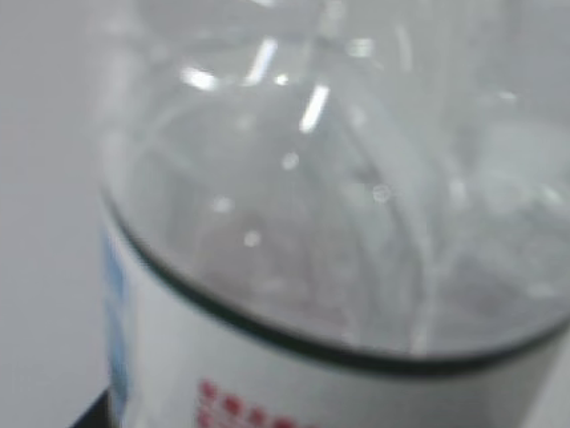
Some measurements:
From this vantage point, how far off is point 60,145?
about 32 centimeters
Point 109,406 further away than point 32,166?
no
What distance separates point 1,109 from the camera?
about 32 centimeters
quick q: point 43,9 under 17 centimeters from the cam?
no
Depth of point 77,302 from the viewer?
about 31 centimeters
